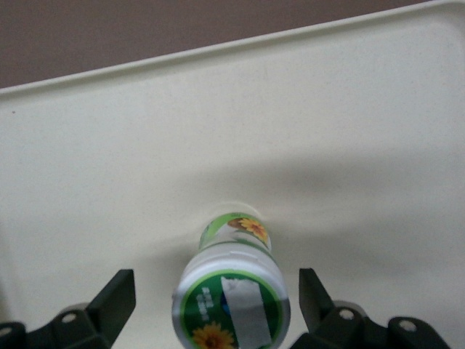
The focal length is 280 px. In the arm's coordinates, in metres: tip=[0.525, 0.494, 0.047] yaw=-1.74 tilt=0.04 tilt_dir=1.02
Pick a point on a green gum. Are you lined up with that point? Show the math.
Green gum: pixel (231, 294)
Spot straight below the gripper: (218, 271)
Gap right in the picture: about 0.009 m
Gap up in the picture: about 0.005 m, ignoring height (the point only appears below the landing spot because of the viewpoint)
Picture right, in the arm's axes = (cos(yaw), sin(yaw)) = (cos(-1.74), sin(-1.74)) = (-0.168, -0.986)
Picture up, in the arm's axes = (-sin(yaw), cos(yaw)) = (0.986, -0.168)
Move = gap right * picture right + gap up * picture up = 0.009 * (-0.168, -0.986) + 0.005 * (0.986, -0.168) = (0.003, -0.010) m
Goal = tip + move = (0.525, 0.494) + (0.003, -0.010) = (0.528, 0.484) m
Distance to move = sqrt(0.003^2 + (-0.010)^2) = 0.010 m
Lined up (within 0.02 m)? 0.010 < 0.02, so yes
